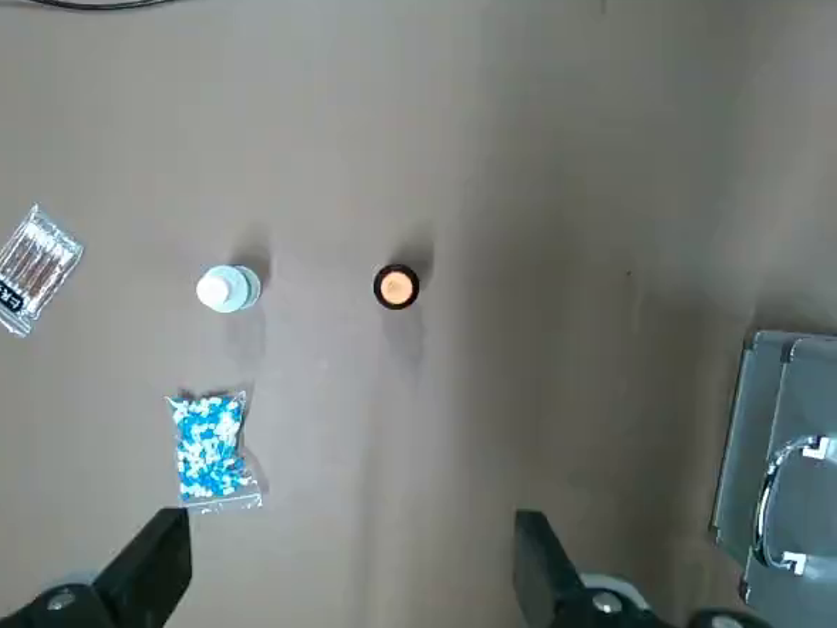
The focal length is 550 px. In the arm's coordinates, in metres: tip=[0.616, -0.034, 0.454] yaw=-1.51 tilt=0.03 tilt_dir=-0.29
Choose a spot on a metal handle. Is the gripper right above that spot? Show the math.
Metal handle: pixel (810, 446)
Spot straight below the gripper: (379, 346)
Error right in the image ~ 0.338 m
Error up in the image ~ -0.061 m
Image right, in the arm's axes = (cos(yaw), sin(yaw)) = (cos(-1.51), sin(-1.51)) = (0.061, -0.998)
Image up, in the arm's axes = (-sin(yaw), cos(yaw)) = (0.998, 0.061)
Move = error right * image right + error up * image up = 0.338 * (0.061, -0.998) + (-0.061) * (0.998, 0.061) = (-0.040, -0.341) m
Target = tip + move = (0.616, -0.034) + (-0.040, -0.341) = (0.576, -0.375) m
Distance to move = sqrt((-0.040)**2 + (-0.341)**2) = 0.343 m
Lined up (within 0.02 m)? 0.343 >= 0.02, so no
